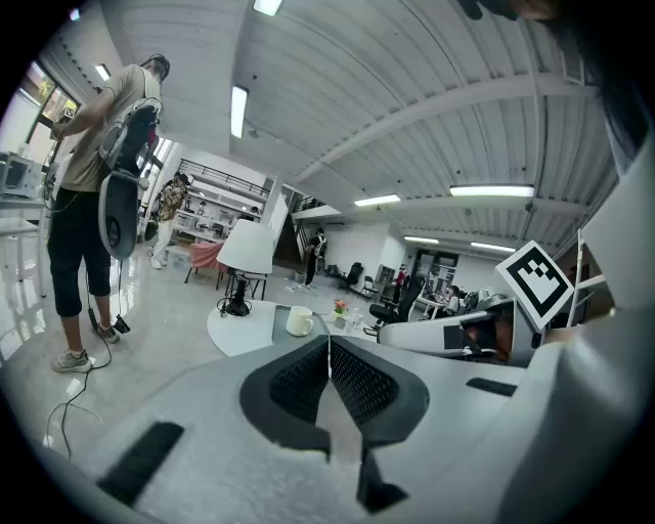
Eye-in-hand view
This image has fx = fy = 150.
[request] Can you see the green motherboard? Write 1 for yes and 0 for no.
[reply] 0
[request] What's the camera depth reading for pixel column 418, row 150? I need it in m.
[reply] 1.79 meters.
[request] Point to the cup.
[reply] column 300, row 321
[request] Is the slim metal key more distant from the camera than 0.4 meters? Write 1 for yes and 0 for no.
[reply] I can't tell, because I don't see any slim metal key.
